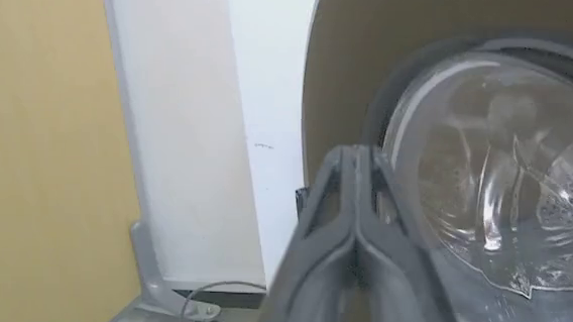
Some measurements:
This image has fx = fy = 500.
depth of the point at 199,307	1170 millimeters
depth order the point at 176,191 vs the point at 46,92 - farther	the point at 176,191
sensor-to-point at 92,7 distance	1031 millimeters
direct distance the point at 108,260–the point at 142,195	162 millimeters
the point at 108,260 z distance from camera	1107 millimeters
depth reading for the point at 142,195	1192 millimeters
